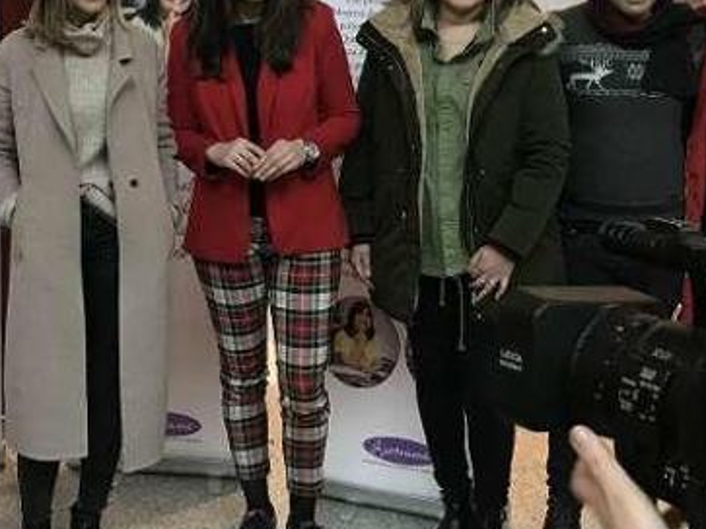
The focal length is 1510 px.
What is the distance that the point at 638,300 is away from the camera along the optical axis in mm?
1396

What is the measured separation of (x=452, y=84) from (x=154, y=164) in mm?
694

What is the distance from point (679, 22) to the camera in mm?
3445

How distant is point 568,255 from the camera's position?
139 inches

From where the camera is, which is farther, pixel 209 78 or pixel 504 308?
pixel 209 78

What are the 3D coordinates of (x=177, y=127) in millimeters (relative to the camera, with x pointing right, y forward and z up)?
(-404, 3469, 317)

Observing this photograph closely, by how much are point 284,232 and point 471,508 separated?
821mm

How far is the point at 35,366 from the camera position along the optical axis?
332cm

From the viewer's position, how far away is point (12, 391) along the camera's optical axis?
335cm

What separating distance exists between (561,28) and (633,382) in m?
2.33

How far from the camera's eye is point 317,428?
3.61 metres

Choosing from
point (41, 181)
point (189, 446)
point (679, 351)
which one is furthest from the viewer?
point (189, 446)

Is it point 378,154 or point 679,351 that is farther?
point 378,154

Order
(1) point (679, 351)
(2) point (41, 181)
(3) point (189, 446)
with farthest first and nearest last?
(3) point (189, 446)
(2) point (41, 181)
(1) point (679, 351)

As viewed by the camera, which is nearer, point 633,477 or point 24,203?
point 633,477

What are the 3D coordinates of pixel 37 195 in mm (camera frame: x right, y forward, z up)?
(-691, 3271, 151)

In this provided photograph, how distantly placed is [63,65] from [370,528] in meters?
1.47

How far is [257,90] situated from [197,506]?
4.17ft

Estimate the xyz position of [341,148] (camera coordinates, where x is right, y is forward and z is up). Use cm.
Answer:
(-3, 345, 26)

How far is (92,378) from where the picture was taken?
341 centimetres

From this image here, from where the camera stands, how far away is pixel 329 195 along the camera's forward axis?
348 cm

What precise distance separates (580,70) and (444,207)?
45cm

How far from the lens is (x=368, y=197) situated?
3531mm
